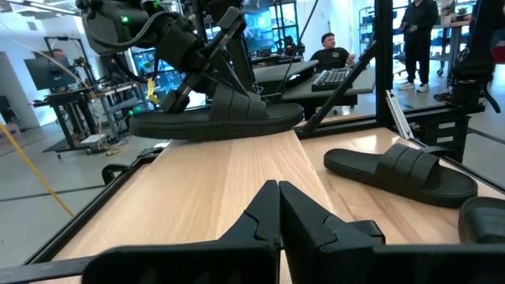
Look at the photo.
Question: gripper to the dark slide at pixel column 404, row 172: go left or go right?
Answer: Right

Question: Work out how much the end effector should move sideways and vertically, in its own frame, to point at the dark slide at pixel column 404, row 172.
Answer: 23.3 cm to the right, 12.8 cm down

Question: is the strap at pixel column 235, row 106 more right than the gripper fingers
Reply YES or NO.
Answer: NO

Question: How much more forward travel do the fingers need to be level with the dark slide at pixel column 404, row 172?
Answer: 27.8 cm

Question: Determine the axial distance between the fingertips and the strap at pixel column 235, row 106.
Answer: 28.0 cm

